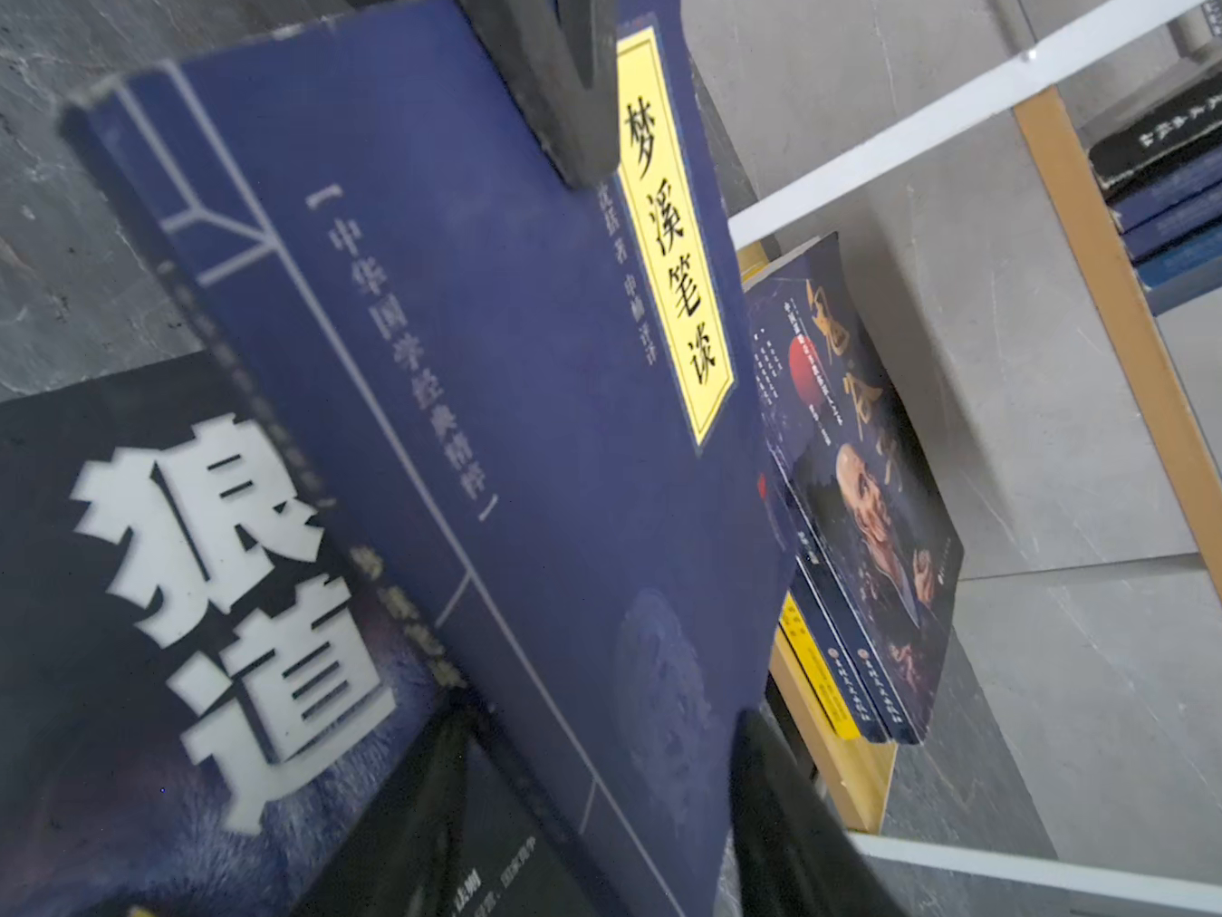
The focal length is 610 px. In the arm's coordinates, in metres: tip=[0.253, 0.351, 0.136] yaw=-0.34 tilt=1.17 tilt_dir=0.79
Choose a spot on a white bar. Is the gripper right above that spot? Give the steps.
White bar: at (1159, 7)
Spot straight below the gripper: (317, 743)
Error right in the picture ≈ 0.087 m
Error up in the picture ≈ 0.153 m
Picture right, in the arm's axes = (cos(yaw), sin(yaw)) = (cos(-0.34), sin(-0.34)) = (0.943, -0.333)
Picture up, in the arm's axes = (-sin(yaw), cos(yaw)) = (0.333, 0.943)
Move = error right × picture right + error up × picture up = 0.087 × (0.943, -0.333) + 0.153 × (0.333, 0.943) = (0.133, 0.115) m
New position = tip + move = (0.253, 0.351) + (0.133, 0.115) = (0.386, 0.466) m
Distance to move = √(0.133² + 0.115²) = 0.176 m
Lined up (within 0.02 m)? 0.176 ≥ 0.02, so no
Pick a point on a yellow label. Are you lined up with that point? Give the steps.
Yellow label: at (652, 166)
Spot straight below the gripper: (317, 743)
Error right in the picture ≈ 0.005 m
Error up in the picture ≈ 0.113 m
Picture right, in the arm's axes = (cos(yaw), sin(yaw)) = (cos(-0.34), sin(-0.34)) = (0.943, -0.333)
Picture up, in the arm's axes = (-sin(yaw), cos(yaw)) = (0.333, 0.943)
Move = error right × picture right + error up × picture up = 0.005 × (0.943, -0.333) + 0.113 × (0.333, 0.943) = (0.042, 0.105) m
New position = tip + move = (0.253, 0.351) + (0.042, 0.105) = (0.295, 0.456) m
Distance to move = √(0.042² + 0.105²) = 0.113 m
Lined up (within 0.02 m)? 0.113 ≥ 0.02, so no
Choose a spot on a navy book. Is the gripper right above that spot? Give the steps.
Navy book: at (840, 429)
Spot straight below the gripper: (317, 743)
Error right in the picture ≈ 0.202 m
Error up in the picture ≈ 0.132 m
Picture right, in the arm's axes = (cos(yaw), sin(yaw)) = (cos(-0.34), sin(-0.34)) = (0.943, -0.333)
Picture up, in the arm's axes = (-sin(yaw), cos(yaw)) = (0.333, 0.943)
Move = error right × picture right + error up × picture up = 0.202 × (0.943, -0.333) + 0.132 × (0.333, 0.943) = (0.234, 0.057) m
New position = tip + move = (0.253, 0.351) + (0.234, 0.057) = (0.487, 0.408) m
Distance to move = √(0.234² + 0.057²) = 0.241 m
Lined up (within 0.02 m)? 0.241 ≥ 0.02, so no
